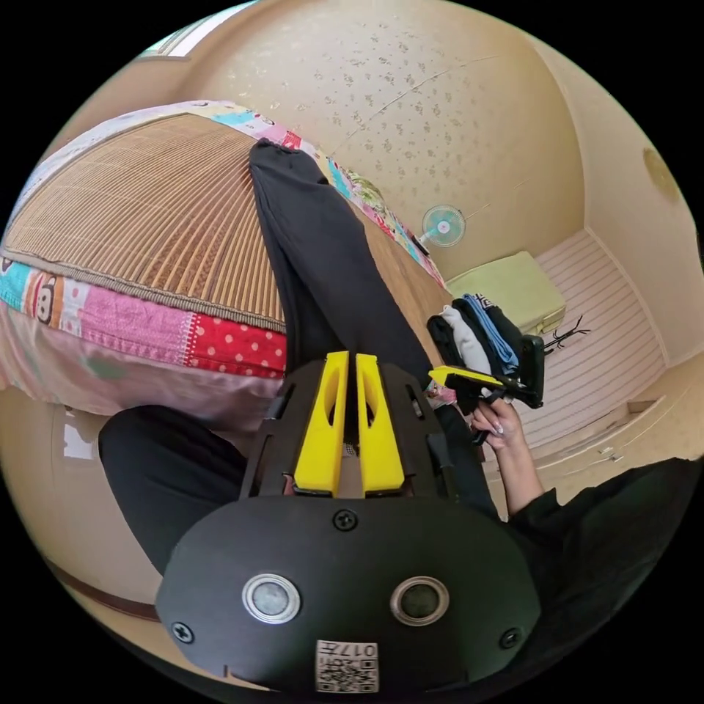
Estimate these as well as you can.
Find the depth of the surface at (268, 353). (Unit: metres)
Looks like 0.213 m.
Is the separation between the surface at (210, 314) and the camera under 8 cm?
No
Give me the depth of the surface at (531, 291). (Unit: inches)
Looks like 61.8 in.
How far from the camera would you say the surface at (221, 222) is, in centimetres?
22.4 cm from the camera.
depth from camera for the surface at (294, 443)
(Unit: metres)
Depth: 0.071 m.
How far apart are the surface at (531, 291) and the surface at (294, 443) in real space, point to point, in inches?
About 96.0 in, straight-line.
